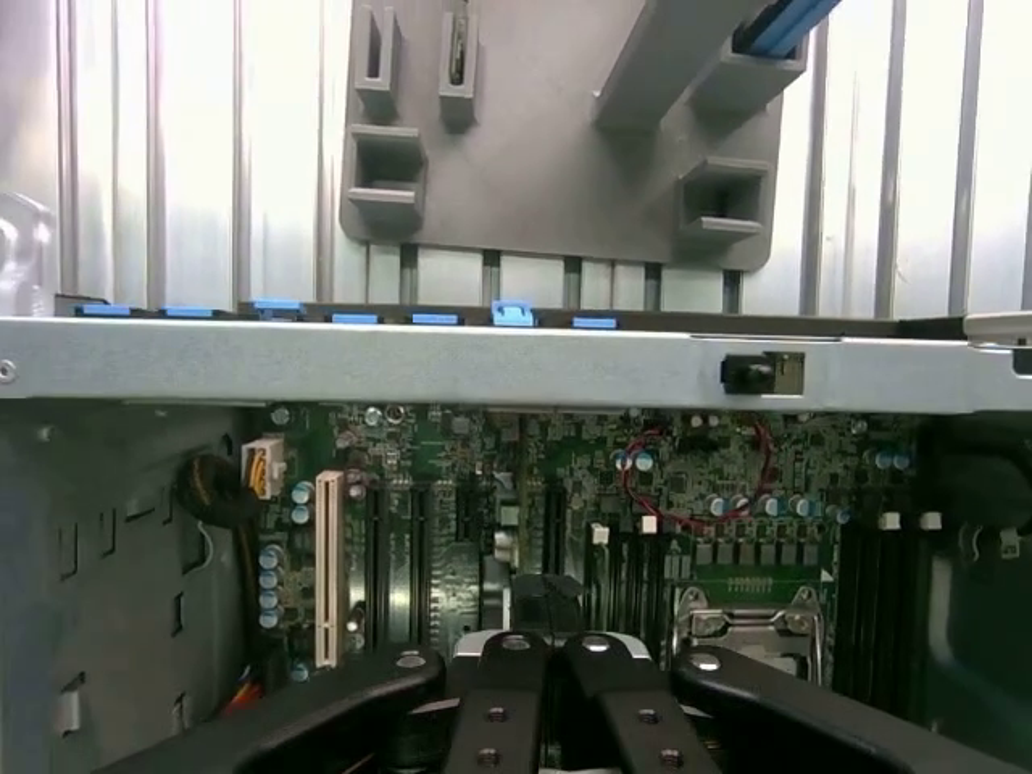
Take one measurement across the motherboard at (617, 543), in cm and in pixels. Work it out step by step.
Actual size ~ 27.3 cm
Edge pixels: (260, 542), (839, 544)
Apparent size = sqrt((839 - 260)**2 + (544 - 542)**2) = 579 px
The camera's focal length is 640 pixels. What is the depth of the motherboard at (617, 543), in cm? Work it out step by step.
Depth = focal length * actual size / apparent size = 640 * 27.3 / 579 = 30.2 cm
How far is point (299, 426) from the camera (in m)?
0.287
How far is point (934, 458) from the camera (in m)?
0.302
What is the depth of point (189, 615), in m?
0.240
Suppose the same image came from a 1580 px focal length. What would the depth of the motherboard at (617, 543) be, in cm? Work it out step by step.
Depth = focal length * actual size / apparent size = 1580 * 27.3 / 579 = 74.5 cm
